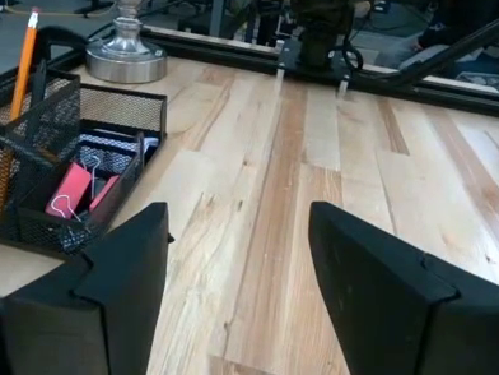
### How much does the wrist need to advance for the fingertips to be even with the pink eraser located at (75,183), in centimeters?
20.4 centimeters.

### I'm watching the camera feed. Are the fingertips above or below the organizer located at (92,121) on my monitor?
Below.

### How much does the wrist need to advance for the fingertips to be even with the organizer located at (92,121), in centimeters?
33.8 centimeters.

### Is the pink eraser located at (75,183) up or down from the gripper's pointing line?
Down.

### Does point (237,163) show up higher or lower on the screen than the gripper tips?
Higher.

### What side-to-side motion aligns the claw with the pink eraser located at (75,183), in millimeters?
Left by 113 millimeters.

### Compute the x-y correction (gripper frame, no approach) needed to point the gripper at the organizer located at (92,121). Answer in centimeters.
Left by 13.4 centimeters, then down by 6.9 centimeters.

